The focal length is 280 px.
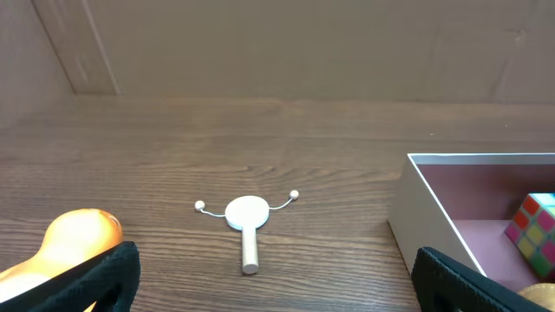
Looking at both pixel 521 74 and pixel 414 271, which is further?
pixel 521 74

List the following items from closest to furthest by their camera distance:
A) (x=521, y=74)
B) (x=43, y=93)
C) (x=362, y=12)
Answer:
(x=362, y=12) < (x=521, y=74) < (x=43, y=93)

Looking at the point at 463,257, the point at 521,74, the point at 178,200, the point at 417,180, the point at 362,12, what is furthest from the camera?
the point at 521,74

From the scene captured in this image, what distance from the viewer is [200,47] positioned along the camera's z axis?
1.859ft

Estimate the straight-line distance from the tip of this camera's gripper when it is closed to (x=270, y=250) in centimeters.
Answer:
20.3

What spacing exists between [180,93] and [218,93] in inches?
3.45

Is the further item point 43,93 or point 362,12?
point 43,93

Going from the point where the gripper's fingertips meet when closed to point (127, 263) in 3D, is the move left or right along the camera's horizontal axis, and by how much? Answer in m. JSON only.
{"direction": "left", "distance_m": 0.047}

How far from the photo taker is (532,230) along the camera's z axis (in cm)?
26.7

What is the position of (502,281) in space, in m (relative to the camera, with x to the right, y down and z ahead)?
(0.206, 0.114, 0.256)

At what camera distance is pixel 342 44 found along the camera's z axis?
539mm

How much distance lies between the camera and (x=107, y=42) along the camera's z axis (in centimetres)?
57.8

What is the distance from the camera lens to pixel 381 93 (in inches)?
23.07

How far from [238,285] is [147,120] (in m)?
0.396

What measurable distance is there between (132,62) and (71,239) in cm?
47.9

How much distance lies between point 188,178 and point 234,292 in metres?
0.186

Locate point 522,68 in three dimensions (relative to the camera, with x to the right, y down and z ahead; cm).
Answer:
(46.9, -16.9, 53.5)

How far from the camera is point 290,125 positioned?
0.509 m

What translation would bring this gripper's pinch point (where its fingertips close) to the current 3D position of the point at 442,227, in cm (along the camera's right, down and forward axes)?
(12.2, 1.8, 11.1)

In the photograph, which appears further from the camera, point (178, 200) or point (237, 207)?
point (178, 200)

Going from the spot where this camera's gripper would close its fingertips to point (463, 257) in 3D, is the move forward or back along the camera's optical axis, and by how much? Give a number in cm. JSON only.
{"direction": "forward", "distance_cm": 8.5}

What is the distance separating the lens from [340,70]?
0.567 m

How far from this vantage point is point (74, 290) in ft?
0.215

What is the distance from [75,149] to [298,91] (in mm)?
420

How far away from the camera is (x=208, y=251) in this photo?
0.288 m

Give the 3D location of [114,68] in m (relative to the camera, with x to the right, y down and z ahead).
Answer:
(-0.356, -0.194, 0.608)

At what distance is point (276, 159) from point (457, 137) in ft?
1.006
